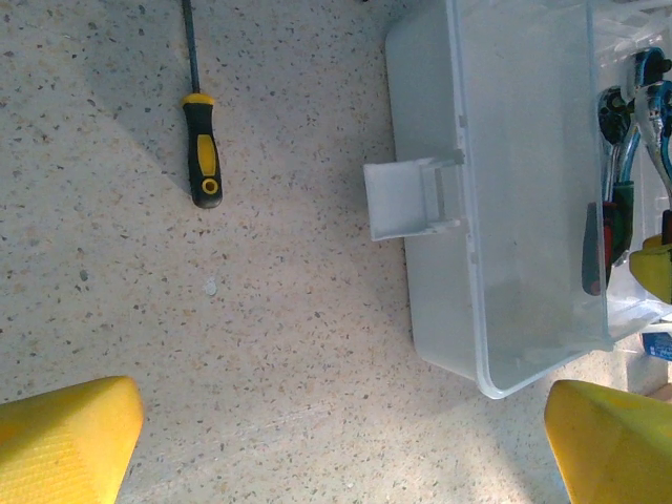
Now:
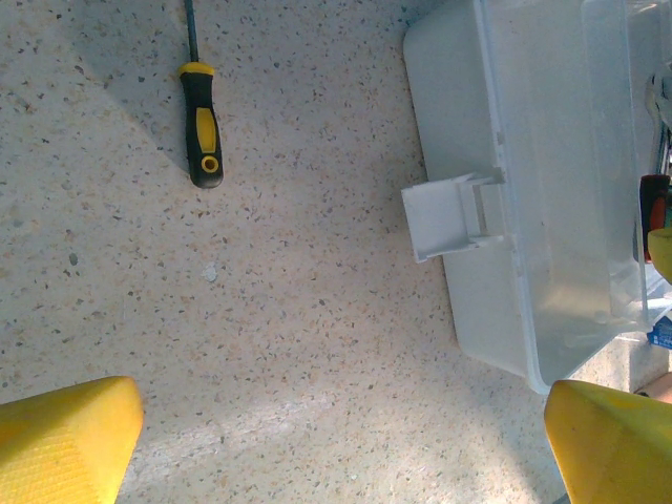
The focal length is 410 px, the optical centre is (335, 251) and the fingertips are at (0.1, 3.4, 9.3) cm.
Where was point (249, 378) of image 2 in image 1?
[247, 387]
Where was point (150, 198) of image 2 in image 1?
[155, 218]
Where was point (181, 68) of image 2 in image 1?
[183, 99]
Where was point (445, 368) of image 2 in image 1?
[439, 378]
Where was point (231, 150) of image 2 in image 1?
[230, 173]
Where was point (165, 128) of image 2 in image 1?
[169, 153]
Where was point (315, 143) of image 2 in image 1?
[309, 164]
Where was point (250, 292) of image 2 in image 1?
[248, 305]
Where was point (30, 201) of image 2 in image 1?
[46, 222]
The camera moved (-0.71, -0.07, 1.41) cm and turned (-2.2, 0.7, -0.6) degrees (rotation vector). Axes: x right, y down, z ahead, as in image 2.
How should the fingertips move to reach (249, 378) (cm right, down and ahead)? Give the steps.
Match in image 1: (247, 387)
Lens distortion: small
With the camera's turn undone = (247, 387) rotated by (2.2, -0.7, 0.6) degrees = (241, 369)
Parallax in y = 369 - 378 = -9 px, too small to triangulate
Estimated depth ≈ 23.6 cm
Right of the camera = (x - centre x) × depth / focal length = (249 - 335) × 23.6 / 410 = -5.0 cm
Down from the camera = (y - centre y) × depth / focal length = (378 - 251) × 23.6 / 410 = 7.3 cm
From the fingertips = (right, down, depth) - fingertips = (-5.0, 7.3, 23.6) - (0.1, 3.4, 9.3) = (-5.1, 3.9, 14.3) cm
Would the fingertips close on that exact spot? no
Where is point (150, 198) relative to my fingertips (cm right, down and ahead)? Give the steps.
Match in image 1: (155, 218)
Lens distortion: small
With the camera's turn undone = (155, 218) rotated by (2.2, -0.7, 0.6) degrees = (149, 200)
Parallax in y = 200 - 198 = 2 px, too small to triangulate
Estimated depth ≈ 20.3 cm
Right of the camera = (x - centre x) × depth / focal length = (150 - 335) × 20.3 / 410 = -9.2 cm
Down from the camera = (y - centre y) × depth / focal length = (198 - 251) × 20.3 / 410 = -2.6 cm
From the fingertips = (right, down, depth) - fingertips = (-9.2, -2.6, 20.3) - (0.1, 3.4, 9.3) = (-9.3, -6.0, 11.0) cm
Would the fingertips close on that exact spot? no
